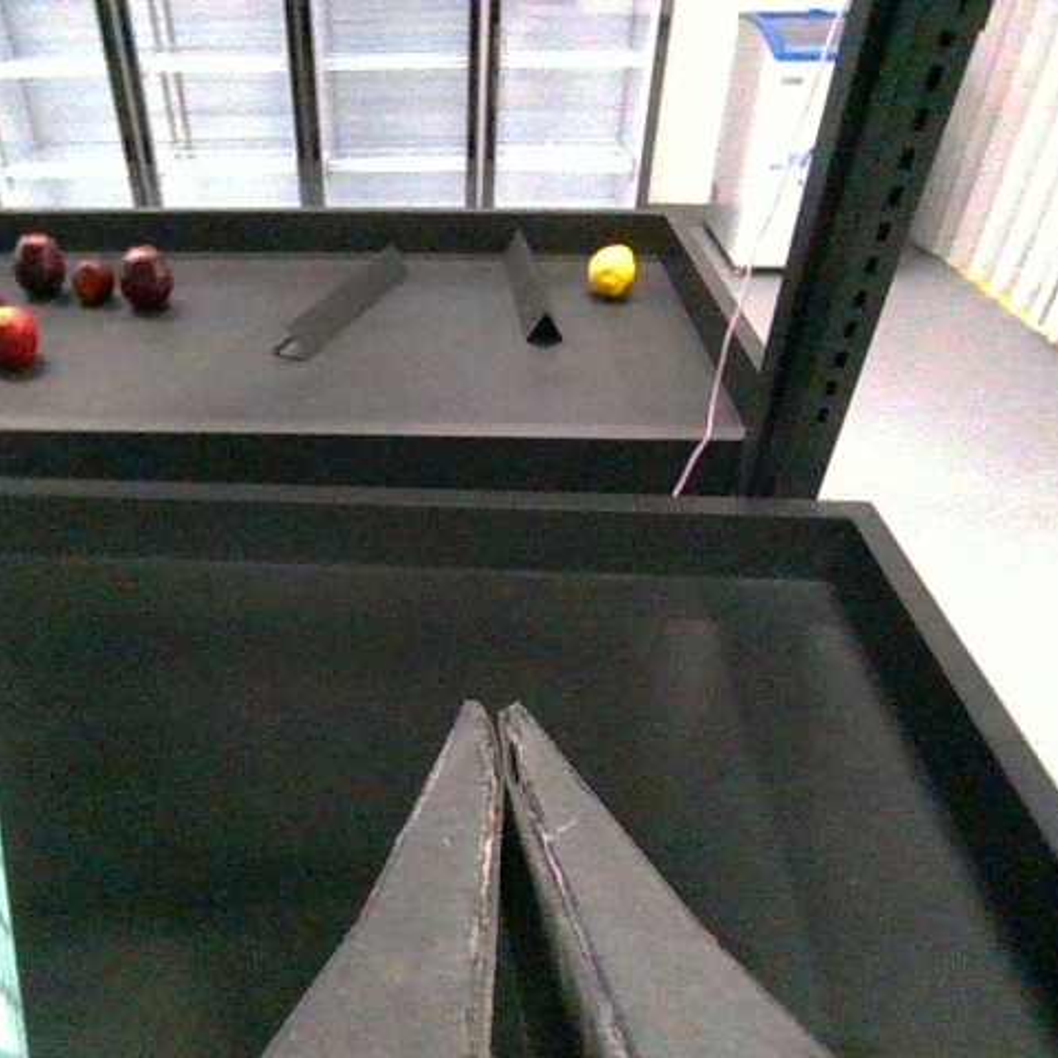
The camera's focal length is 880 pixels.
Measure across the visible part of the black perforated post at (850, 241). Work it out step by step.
Physical size: about 7.5 cm
Opposite edges: (798, 223), (898, 258)
Size in pixels = sqrt((898 - 798)^2 + (258 - 223)^2) = 106 px
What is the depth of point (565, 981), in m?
0.071
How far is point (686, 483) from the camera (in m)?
0.828
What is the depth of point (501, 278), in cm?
135.2
